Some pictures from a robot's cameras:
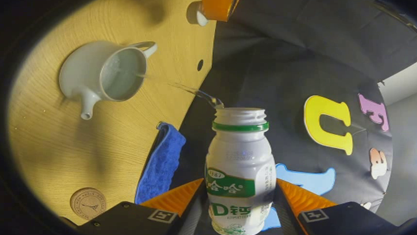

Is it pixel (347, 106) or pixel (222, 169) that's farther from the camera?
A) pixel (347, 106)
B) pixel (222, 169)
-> A
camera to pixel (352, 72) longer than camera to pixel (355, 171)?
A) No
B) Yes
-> B
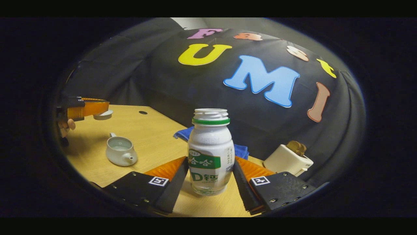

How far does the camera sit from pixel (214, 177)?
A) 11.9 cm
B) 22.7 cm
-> A
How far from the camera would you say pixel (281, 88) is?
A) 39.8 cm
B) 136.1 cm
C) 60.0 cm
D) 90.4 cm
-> A
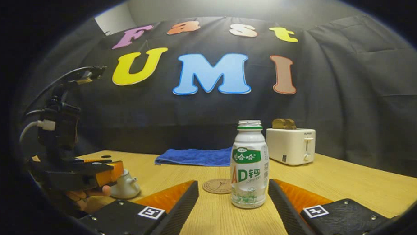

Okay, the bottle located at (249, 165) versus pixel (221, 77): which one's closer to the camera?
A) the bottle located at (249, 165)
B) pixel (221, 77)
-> A
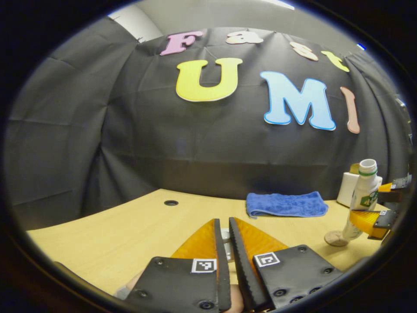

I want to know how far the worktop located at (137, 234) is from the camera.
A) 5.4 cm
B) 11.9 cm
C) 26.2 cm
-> C
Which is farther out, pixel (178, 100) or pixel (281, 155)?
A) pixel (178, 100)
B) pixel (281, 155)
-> A
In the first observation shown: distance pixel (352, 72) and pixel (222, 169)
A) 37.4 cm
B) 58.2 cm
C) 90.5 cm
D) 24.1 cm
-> C
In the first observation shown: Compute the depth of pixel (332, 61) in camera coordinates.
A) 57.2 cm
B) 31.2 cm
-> A
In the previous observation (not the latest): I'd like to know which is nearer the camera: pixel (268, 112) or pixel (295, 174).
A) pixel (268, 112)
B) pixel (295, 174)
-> B
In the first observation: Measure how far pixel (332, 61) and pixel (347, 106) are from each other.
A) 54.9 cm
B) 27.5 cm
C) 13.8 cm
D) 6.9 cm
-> B
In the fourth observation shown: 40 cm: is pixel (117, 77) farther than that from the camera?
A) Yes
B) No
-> A
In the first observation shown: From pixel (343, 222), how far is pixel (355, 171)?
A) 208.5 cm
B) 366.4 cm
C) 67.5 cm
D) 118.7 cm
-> C
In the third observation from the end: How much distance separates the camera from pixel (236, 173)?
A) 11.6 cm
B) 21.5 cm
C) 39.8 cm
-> A
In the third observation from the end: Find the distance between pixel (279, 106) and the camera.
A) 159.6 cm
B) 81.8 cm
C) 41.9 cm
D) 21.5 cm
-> C
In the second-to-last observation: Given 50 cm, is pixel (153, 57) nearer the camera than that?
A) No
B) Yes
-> A
